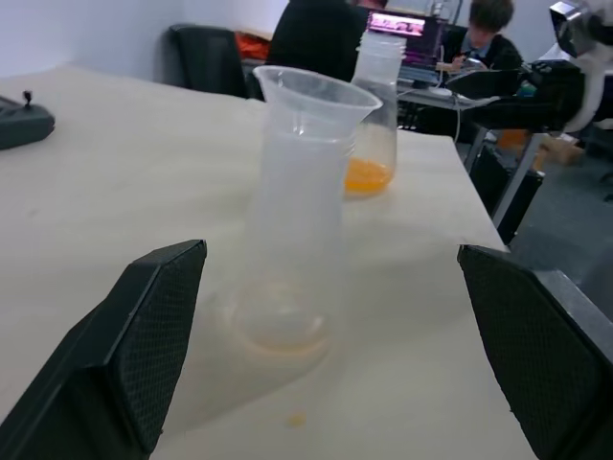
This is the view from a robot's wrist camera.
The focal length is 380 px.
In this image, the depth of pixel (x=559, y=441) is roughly 64 millimeters.
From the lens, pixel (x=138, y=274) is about 72 millimeters away.
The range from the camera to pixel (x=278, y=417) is 192 millimeters.
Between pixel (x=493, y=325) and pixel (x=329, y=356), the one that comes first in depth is pixel (x=493, y=325).
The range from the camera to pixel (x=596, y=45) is 332 millimeters.
